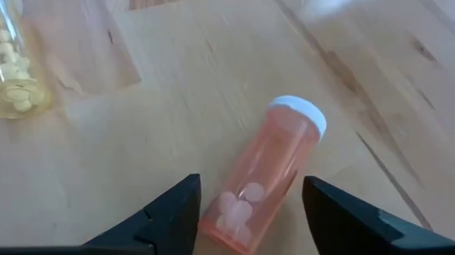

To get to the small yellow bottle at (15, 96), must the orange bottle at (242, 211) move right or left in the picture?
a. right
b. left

b

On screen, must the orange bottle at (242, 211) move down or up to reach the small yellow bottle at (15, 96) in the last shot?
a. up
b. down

a

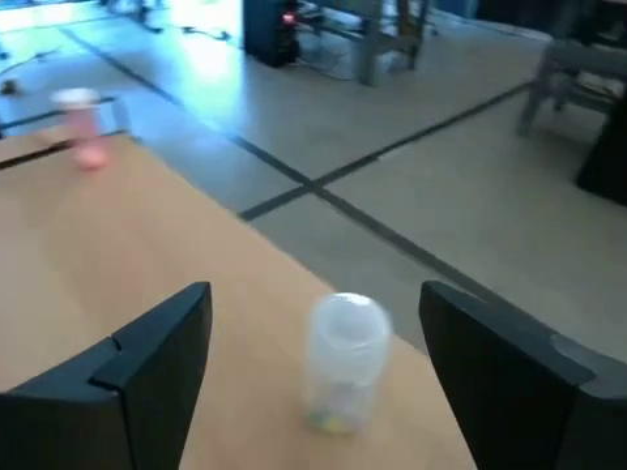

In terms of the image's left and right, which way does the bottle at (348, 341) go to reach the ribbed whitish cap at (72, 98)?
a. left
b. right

a

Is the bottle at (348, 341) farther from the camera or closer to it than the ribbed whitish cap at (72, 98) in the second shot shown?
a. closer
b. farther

a

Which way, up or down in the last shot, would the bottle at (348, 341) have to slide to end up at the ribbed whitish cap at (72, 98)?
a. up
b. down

a

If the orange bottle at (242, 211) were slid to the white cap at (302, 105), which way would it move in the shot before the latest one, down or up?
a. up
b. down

a

